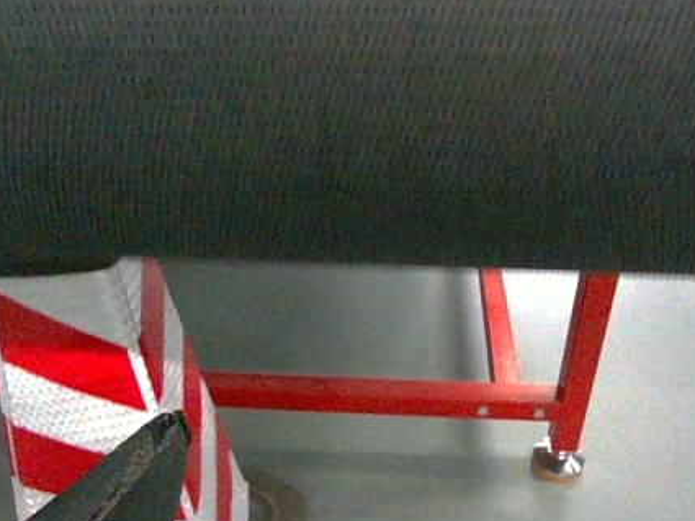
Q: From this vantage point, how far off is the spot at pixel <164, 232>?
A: about 5.2 in
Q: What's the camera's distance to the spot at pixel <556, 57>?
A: about 4.2 in
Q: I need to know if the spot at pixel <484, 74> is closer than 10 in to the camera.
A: yep
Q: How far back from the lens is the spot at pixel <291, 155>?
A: about 4.7 in
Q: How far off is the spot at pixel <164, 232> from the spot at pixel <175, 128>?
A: about 0.9 in
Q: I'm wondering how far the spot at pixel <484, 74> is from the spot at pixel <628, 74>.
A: about 0.9 in
